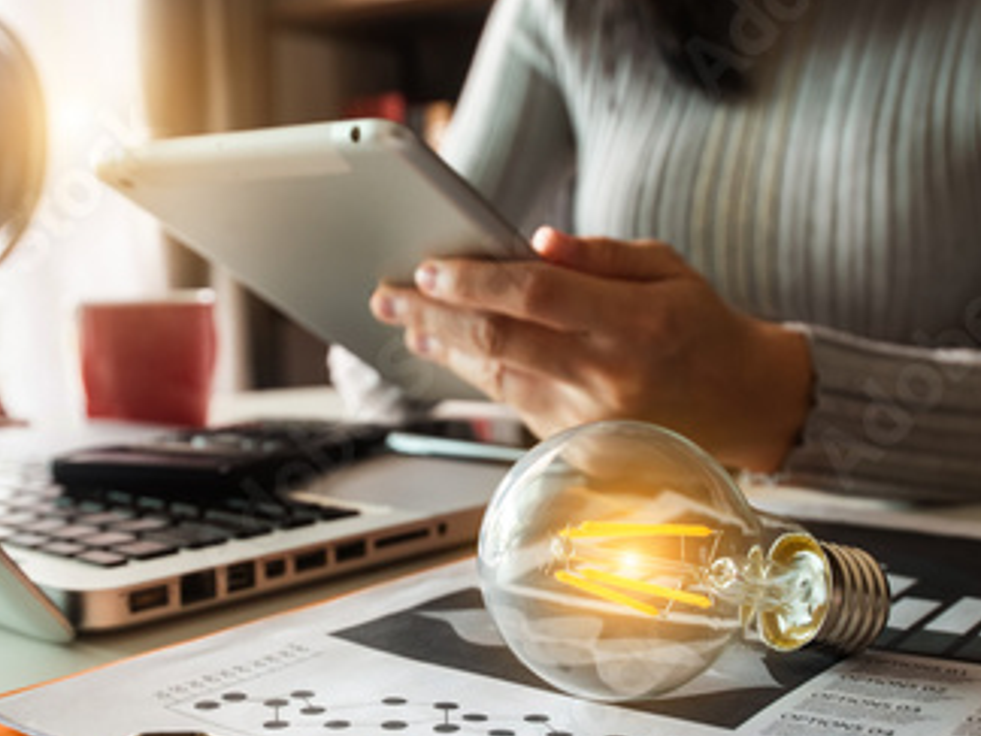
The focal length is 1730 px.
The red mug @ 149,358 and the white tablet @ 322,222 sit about 0.32 metres from each other.
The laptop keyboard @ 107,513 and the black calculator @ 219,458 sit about 0.06 metres from each other.
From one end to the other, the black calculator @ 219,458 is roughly 0.16 metres.
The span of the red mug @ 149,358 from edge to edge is 0.09 metres.
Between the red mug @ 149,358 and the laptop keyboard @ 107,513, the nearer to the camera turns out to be the laptop keyboard.
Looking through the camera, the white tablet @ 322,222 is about 0.84 metres away.
